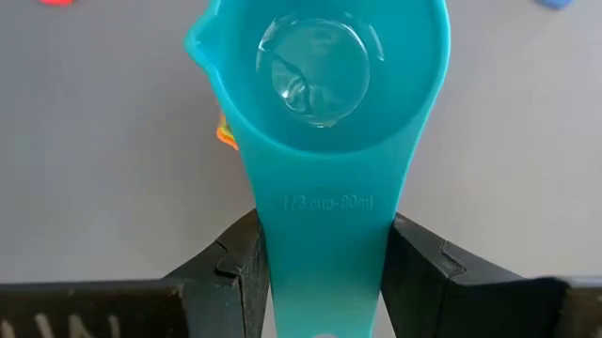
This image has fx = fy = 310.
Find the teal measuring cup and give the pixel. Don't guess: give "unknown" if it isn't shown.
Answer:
column 320, row 65
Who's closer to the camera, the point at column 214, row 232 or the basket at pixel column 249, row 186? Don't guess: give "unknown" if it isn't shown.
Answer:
unknown
